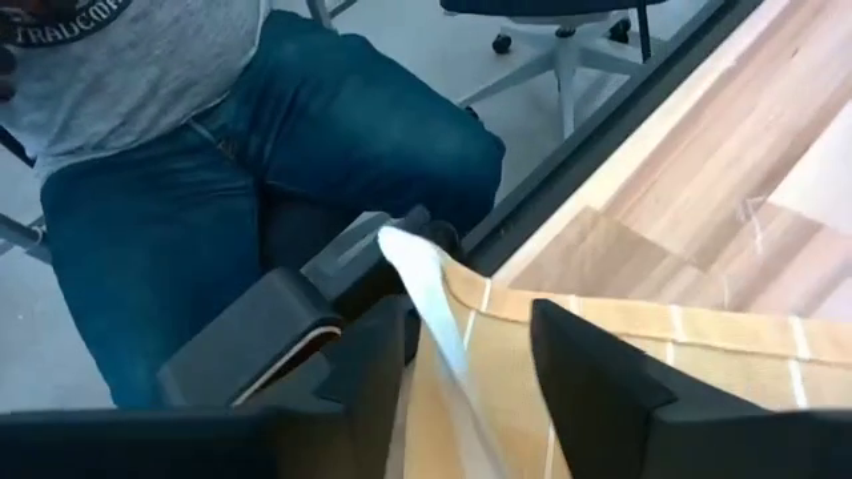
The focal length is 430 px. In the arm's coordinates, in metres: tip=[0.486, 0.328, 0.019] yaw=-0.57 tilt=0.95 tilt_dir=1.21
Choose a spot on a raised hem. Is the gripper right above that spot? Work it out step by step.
Raised hem: pixel (433, 313)
Going straight down, the gripper lands at: (488, 348)
Error right in the image ≈ -0.011 m
Error up in the image ≈ 0.005 m
Image right, in the arm's axes = (cos(yaw), sin(yaw)) = (cos(-0.57), sin(-0.57)) = (0.842, -0.540)
Image up, in the arm's axes = (-sin(yaw), cos(yaw)) = (0.540, 0.842)
Move = error right × image right + error up × image up = -0.011 × (0.842, -0.540) + 0.005 × (0.540, 0.842) = (-0.007, 0.010) m
Goal = tip + move = (0.486, 0.328) + (-0.007, 0.010) = (0.479, 0.338) m
Distance to move = √((-0.007)² + 0.010²) = 0.012 m
Lined up (within 0.02 m)? 0.012 < 0.02, so yes
